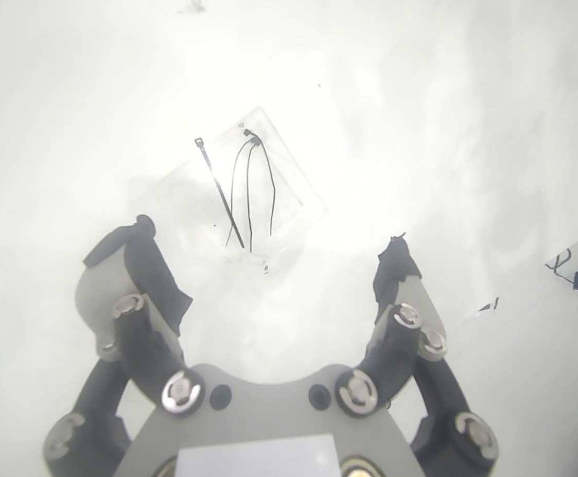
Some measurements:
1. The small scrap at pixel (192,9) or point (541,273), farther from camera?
point (541,273)
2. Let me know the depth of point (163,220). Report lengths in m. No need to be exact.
0.18 m
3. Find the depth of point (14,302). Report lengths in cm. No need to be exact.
16 cm
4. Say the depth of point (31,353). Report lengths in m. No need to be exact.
0.17 m
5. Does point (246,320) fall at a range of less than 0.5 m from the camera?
yes
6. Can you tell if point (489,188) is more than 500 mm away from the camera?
no
